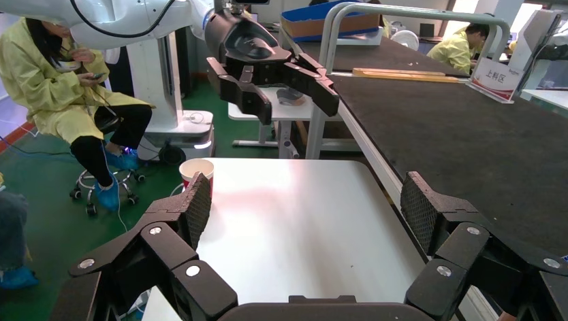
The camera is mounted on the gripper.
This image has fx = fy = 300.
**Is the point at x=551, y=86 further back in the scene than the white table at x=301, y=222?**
Yes.

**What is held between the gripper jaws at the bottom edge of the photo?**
Nothing, they are empty

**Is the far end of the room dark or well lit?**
The far end of the room is well lit, with bright light coming in.

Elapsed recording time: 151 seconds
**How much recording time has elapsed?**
The elapsed recording time is 151 seconds.

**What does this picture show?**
A gripper's open jaws frame a white tabletop with a paper cup on it, with a robot arm above, a dark work surface to the right and people in yellow coats in the background.

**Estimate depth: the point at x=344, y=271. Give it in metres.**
About 0.633 m.

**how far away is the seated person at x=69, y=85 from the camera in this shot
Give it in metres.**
1.534 m or so.

